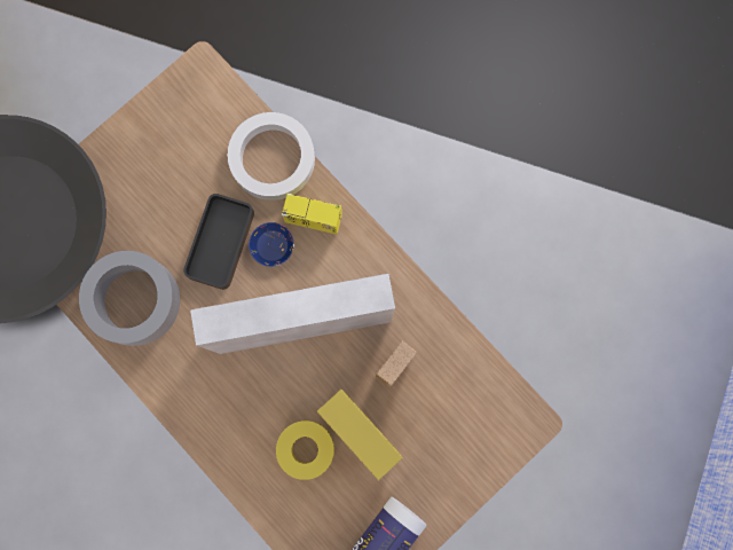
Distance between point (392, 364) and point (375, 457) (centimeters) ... 11.6
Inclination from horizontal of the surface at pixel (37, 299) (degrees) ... 35
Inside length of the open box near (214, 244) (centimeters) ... 10.4
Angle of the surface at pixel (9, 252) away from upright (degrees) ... 90
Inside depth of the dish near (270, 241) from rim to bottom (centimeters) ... 1.0
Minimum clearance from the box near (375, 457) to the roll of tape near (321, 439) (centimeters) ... 1.2
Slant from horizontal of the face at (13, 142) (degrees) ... 34
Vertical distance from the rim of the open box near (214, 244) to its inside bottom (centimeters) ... 1.7
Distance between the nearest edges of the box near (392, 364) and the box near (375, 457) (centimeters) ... 4.1
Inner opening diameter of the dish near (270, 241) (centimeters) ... 5.3
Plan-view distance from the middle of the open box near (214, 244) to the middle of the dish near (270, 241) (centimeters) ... 6.5
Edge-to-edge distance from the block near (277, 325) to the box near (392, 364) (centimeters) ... 3.1
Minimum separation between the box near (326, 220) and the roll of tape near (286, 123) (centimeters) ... 0.7
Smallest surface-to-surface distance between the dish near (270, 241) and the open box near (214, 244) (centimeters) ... 0.6
